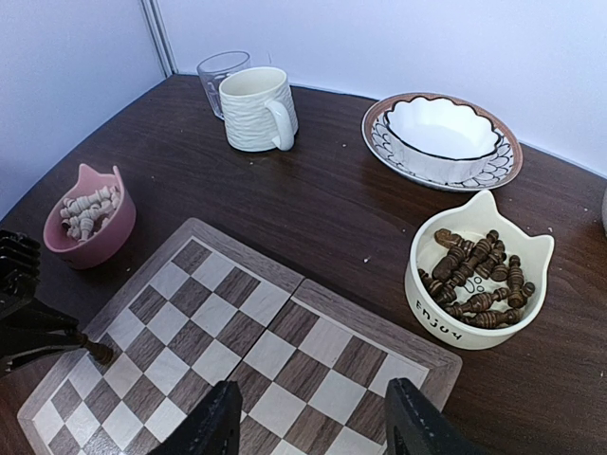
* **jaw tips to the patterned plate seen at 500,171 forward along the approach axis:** 27 centimetres
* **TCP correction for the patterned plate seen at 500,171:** 23 centimetres to the right, 1 centimetre up
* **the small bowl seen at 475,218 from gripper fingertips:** 25 centimetres
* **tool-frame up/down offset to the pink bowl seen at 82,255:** 6 centimetres down
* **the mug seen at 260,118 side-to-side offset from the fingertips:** 6 centimetres to the left
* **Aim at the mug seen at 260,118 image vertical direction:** up
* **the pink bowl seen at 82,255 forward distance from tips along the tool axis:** 20 centimetres
